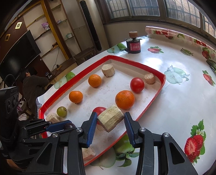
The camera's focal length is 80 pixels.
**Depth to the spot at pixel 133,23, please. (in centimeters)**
104.3cm.

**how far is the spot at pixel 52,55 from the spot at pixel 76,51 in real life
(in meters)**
0.593m.

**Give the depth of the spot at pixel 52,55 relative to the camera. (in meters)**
1.419m.

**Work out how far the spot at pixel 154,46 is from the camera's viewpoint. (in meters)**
0.320m.

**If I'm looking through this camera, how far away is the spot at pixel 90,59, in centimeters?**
30.3cm.

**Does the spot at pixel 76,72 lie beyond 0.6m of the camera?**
No.

